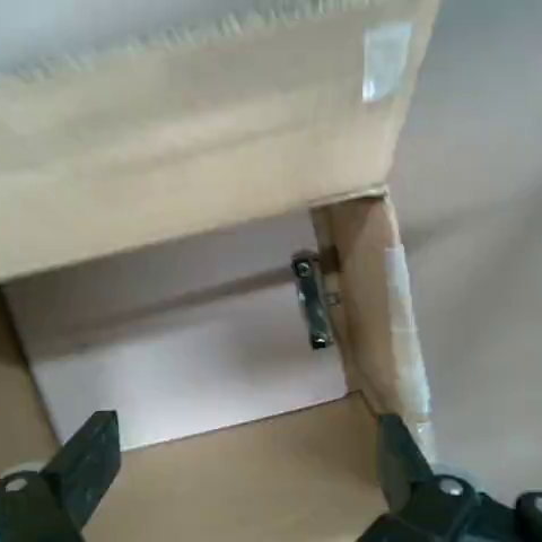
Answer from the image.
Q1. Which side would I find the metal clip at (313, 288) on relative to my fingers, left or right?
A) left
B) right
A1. B)

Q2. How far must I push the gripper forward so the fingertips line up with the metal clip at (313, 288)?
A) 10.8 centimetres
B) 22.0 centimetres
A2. B)

